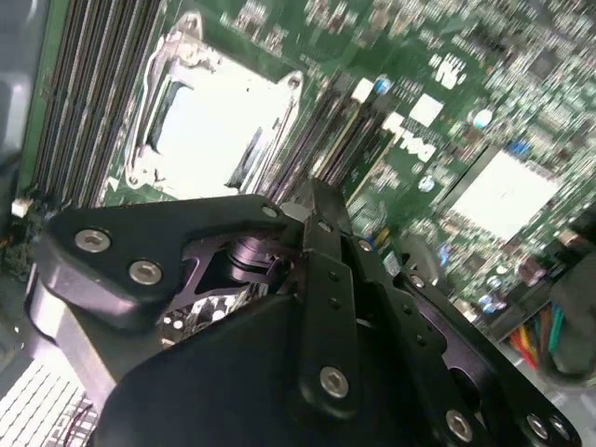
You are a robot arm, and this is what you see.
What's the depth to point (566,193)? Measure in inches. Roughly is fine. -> 8 inches.
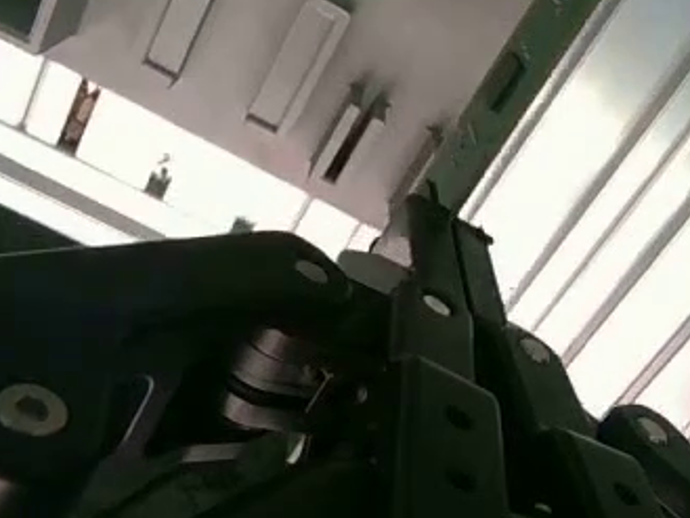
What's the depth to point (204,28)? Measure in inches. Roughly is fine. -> 13 inches.
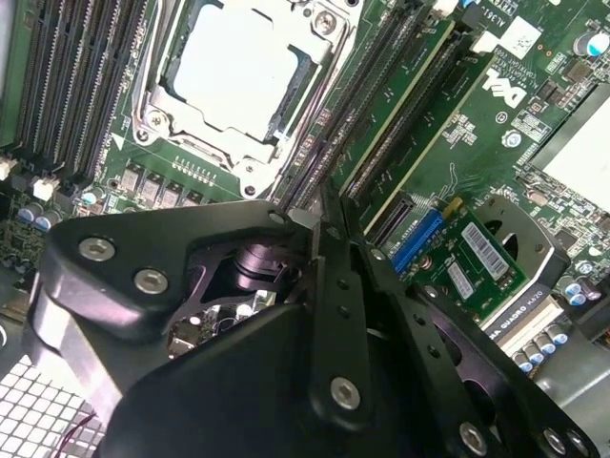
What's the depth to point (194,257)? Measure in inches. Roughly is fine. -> 4 inches.
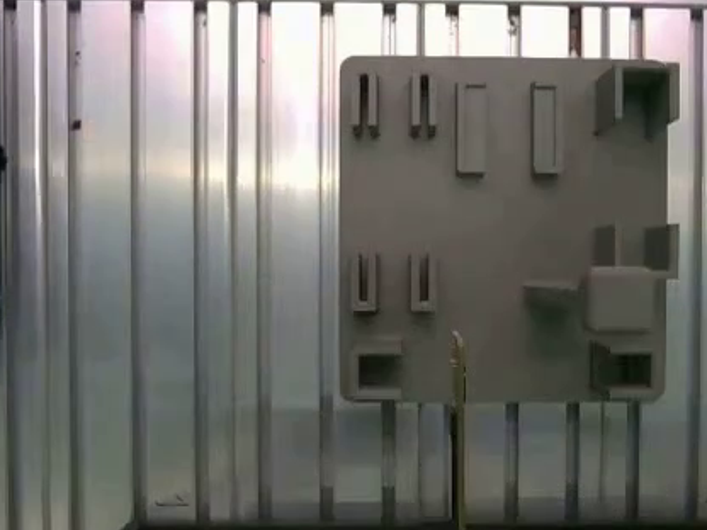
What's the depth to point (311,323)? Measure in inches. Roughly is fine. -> 17 inches.
